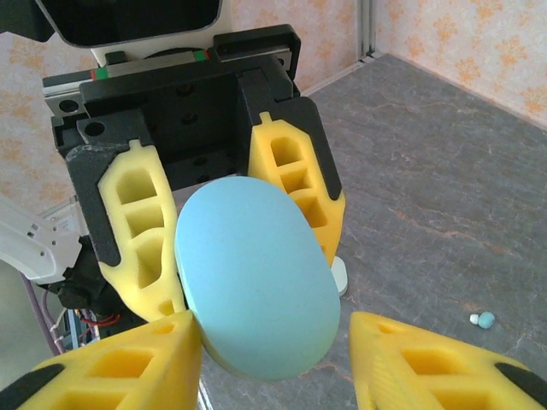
[request] need to line up on the pale mint oval case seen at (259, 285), how much each way
[reply] 0.5 cm left, 1.2 cm up
